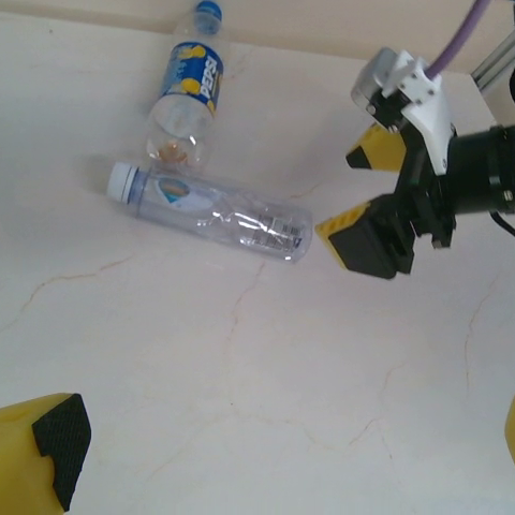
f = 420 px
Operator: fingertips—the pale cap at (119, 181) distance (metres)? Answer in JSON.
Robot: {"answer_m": 0.305}
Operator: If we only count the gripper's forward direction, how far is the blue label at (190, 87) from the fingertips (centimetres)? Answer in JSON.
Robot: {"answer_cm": 35.2}
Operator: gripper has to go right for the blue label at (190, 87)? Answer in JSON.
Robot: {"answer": false}
